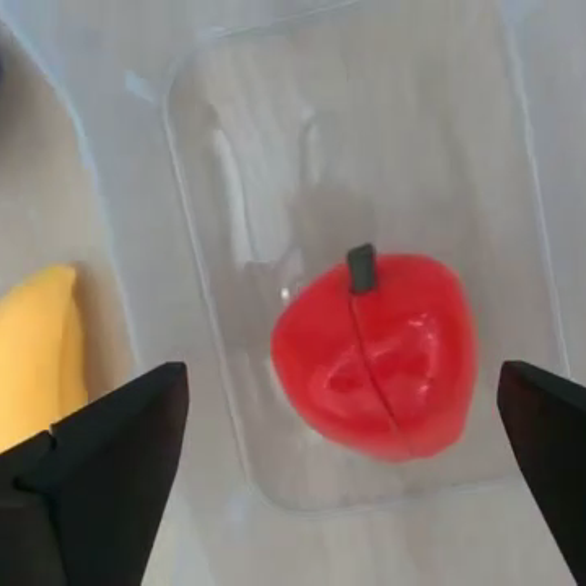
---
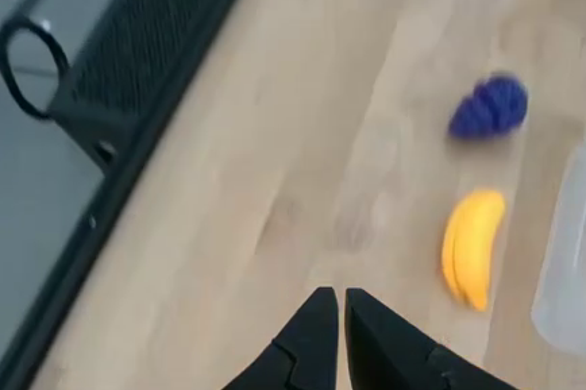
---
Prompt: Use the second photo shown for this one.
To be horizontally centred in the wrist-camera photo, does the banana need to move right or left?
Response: Left.

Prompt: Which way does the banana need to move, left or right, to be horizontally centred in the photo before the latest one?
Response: Right.

